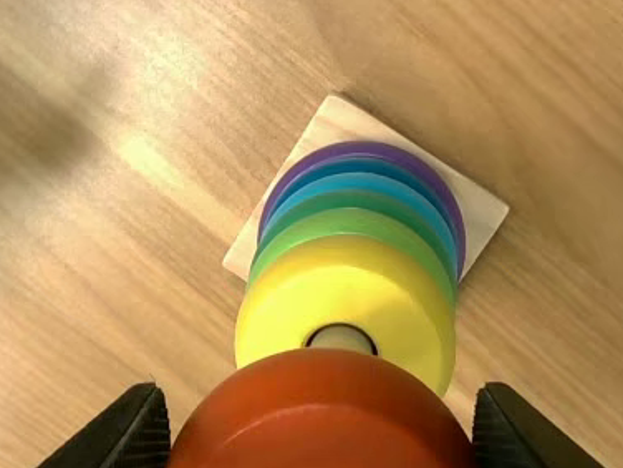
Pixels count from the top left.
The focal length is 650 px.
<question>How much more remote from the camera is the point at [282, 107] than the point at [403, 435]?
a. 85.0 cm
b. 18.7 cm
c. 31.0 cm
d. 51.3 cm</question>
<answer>b. 18.7 cm</answer>
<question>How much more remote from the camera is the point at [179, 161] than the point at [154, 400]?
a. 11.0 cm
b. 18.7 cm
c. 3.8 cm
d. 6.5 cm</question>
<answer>b. 18.7 cm</answer>
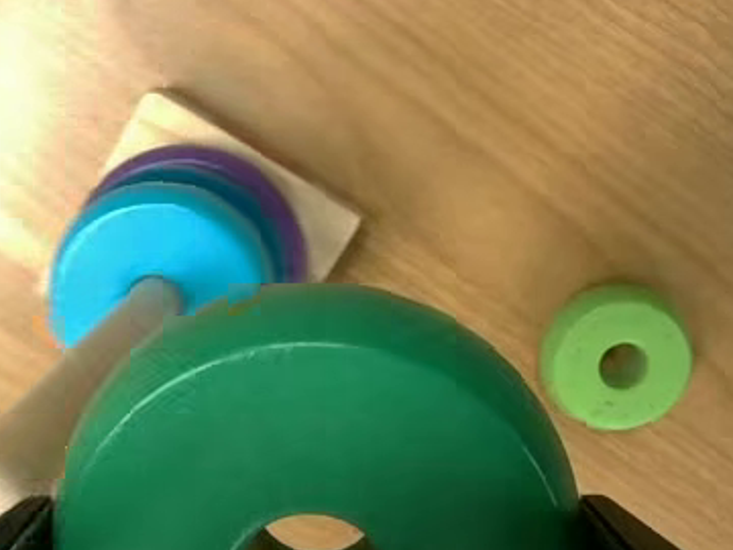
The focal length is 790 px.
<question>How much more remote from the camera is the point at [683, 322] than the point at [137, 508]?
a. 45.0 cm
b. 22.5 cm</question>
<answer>b. 22.5 cm</answer>
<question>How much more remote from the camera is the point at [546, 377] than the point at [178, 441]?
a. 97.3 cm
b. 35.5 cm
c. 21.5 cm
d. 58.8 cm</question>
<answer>c. 21.5 cm</answer>
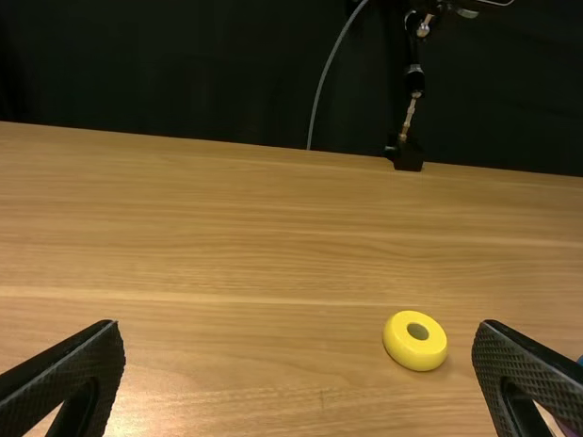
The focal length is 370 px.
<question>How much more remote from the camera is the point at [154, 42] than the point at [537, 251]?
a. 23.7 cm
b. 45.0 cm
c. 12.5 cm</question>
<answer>c. 12.5 cm</answer>
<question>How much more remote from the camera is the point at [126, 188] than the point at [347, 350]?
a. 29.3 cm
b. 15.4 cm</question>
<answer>b. 15.4 cm</answer>
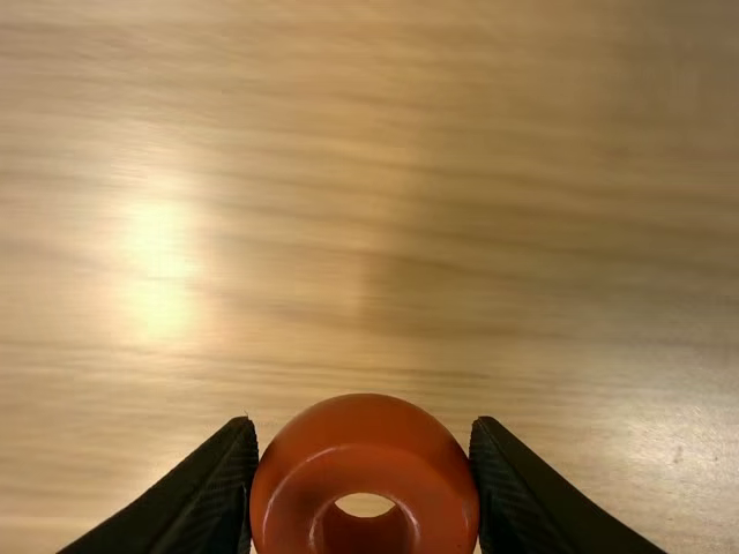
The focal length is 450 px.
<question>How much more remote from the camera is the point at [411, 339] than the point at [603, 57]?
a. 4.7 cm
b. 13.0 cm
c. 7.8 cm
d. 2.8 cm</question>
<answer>d. 2.8 cm</answer>
